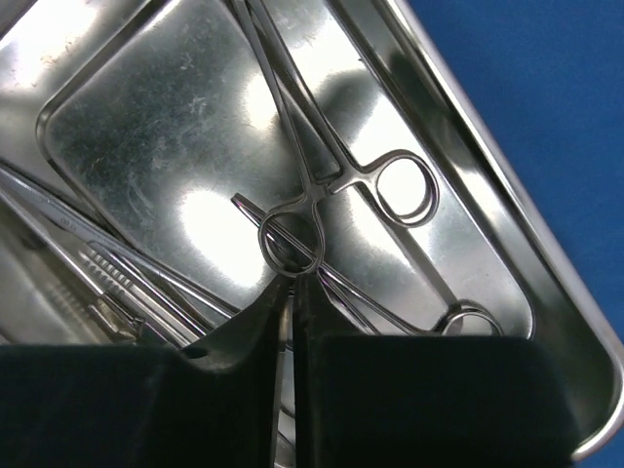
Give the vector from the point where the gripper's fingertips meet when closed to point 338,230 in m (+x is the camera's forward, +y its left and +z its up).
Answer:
(0.001, -0.018, 0.020)

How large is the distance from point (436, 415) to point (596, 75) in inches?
5.99

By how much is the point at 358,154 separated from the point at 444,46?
0.046 m

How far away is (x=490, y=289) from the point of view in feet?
0.515

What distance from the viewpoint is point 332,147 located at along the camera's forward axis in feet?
0.462

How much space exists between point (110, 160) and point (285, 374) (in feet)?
0.370

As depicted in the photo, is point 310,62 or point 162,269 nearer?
point 310,62

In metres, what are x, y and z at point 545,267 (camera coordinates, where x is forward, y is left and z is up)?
(0.111, -0.068, -0.009)

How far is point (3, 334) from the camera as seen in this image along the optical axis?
16.5cm

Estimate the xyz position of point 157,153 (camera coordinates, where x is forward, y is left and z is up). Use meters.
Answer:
(0.145, 0.059, 0.032)

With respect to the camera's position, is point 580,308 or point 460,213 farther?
point 460,213

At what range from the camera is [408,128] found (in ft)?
0.456

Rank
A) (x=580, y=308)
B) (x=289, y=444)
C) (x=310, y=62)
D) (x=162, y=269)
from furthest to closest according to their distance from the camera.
(x=289, y=444)
(x=162, y=269)
(x=310, y=62)
(x=580, y=308)

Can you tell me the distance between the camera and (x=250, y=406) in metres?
0.065

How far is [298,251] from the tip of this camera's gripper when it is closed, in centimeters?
1.2

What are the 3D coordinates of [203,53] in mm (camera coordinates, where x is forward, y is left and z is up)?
(134, 39, 65)

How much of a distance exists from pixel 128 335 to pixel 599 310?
17.4 centimetres

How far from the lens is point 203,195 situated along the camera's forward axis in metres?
0.148

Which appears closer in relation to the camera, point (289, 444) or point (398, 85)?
point (398, 85)

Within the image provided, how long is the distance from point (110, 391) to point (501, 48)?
0.150 m

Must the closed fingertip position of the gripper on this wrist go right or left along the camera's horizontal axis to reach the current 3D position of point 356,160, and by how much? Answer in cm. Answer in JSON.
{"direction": "right", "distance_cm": 2.4}

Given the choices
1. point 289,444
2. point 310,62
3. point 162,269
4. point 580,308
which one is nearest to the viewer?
point 580,308

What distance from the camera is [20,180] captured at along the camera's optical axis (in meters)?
0.146

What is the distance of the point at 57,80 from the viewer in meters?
0.138

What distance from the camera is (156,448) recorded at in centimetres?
3.4

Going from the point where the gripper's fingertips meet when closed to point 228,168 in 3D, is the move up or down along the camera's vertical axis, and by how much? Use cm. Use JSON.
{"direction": "up", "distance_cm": 4.3}

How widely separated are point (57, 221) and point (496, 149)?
0.522 feet
